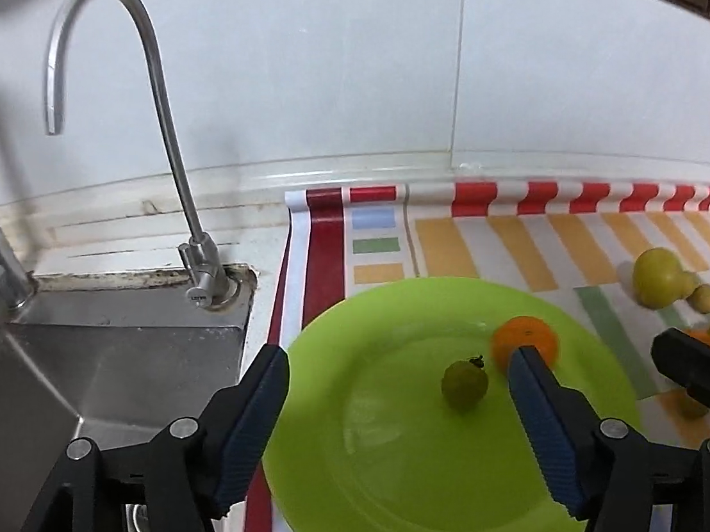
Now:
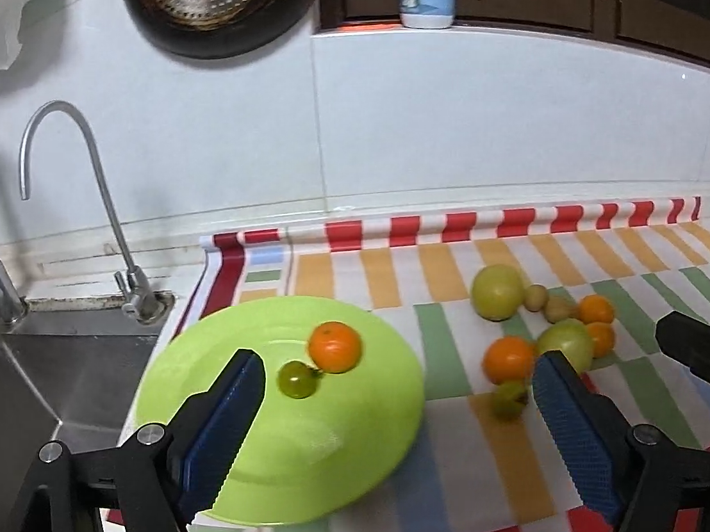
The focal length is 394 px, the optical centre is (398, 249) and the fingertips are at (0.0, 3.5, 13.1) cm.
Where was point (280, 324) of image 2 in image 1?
[436, 315]
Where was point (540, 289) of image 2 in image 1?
[691, 275]
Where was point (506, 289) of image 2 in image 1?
[676, 274]
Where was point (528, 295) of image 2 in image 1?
[680, 281]
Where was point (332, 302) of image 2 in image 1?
[485, 284]
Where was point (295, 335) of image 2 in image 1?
[462, 330]
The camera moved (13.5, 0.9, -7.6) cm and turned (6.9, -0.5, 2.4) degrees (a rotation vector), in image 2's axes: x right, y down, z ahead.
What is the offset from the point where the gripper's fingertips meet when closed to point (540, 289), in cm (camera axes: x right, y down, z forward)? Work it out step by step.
Match in image 1: (691, 275)
Lens distortion: too large to triangulate
Depth by eye: about 35.4 cm
Right of the camera: about 13.4 cm
Down from the camera: about 3.7 cm
From the fingertips = (right, down, depth) - fingertips = (13.4, 3.7, 35.4) - (0.0, 3.5, 13.1) = (13.4, 0.2, 22.3) cm
Between the fingers? no
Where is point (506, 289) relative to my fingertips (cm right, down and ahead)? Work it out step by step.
Match in image 1: (676, 274)
Lens distortion: too large to triangulate
Depth by eye: about 33.4 cm
Right of the camera: about 9.4 cm
Down from the camera: about 3.5 cm
From the fingertips = (right, down, depth) - fingertips = (9.4, 3.5, 33.4) - (0.0, 3.5, 13.1) = (9.4, 0.0, 20.3) cm
Between the fingers? no
